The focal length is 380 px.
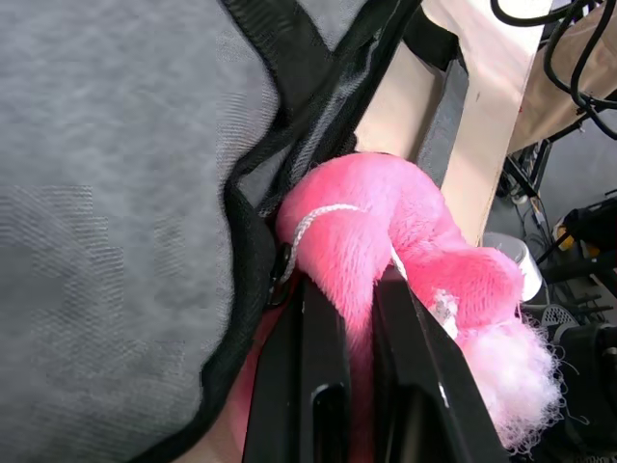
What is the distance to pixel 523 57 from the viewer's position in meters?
0.28

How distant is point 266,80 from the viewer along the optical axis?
81mm

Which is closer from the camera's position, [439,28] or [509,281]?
[509,281]

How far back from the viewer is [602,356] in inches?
8.16

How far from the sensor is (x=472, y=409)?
58 millimetres

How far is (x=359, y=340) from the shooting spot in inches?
2.71

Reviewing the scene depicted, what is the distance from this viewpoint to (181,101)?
64mm

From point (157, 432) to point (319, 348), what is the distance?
0.03m

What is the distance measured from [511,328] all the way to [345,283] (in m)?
0.05

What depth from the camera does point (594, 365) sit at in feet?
0.67

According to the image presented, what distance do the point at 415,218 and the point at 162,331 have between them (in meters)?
0.07

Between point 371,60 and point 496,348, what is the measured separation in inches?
5.56

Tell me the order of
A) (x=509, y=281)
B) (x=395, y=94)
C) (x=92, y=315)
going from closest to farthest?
(x=92, y=315) < (x=509, y=281) < (x=395, y=94)

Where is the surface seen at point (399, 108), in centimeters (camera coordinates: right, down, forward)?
(4.9, -6.7, 20.6)

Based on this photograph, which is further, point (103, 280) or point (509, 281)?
point (509, 281)

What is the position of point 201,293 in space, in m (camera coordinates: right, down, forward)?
(-0.019, 0.011, 0.067)

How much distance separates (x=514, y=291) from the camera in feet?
0.29

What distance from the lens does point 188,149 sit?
0.06 meters

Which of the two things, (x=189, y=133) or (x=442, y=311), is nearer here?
(x=189, y=133)

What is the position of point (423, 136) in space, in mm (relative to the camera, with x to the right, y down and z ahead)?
(64, -52, 210)

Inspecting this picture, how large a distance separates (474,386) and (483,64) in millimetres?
257

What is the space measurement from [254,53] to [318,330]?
56 mm

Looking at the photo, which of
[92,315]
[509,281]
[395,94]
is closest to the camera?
[92,315]
